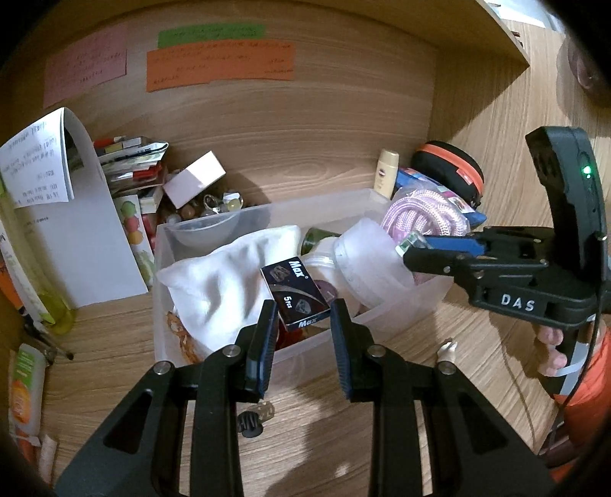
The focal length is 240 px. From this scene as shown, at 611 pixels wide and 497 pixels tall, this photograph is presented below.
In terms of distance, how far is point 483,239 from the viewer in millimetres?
151

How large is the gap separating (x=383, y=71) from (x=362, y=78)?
5.1cm

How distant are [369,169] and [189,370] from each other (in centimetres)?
43.5

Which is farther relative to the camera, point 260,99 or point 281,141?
point 281,141

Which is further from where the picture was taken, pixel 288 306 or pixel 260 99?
pixel 260 99

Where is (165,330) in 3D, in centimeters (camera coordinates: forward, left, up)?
(11.4, 8.2, -4.9)

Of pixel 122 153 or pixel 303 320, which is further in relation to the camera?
pixel 122 153

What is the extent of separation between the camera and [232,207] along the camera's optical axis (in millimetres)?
268

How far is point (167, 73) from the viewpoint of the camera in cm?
19.8

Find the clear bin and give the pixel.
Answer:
(390, 203)

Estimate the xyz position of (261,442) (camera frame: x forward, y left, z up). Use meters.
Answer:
(0.121, 0.031, -0.137)

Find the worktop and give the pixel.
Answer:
(337,439)

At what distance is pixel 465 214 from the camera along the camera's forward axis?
310mm

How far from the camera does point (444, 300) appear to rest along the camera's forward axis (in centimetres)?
23.6

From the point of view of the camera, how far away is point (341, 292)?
6.21 inches

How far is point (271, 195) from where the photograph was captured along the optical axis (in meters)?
0.37

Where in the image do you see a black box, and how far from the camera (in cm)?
(296,293), 13.2 cm

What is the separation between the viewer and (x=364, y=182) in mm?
434

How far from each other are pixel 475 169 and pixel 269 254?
381 mm

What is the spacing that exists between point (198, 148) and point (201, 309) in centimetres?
24.9

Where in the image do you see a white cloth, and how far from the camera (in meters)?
[225, 275], 0.123 meters
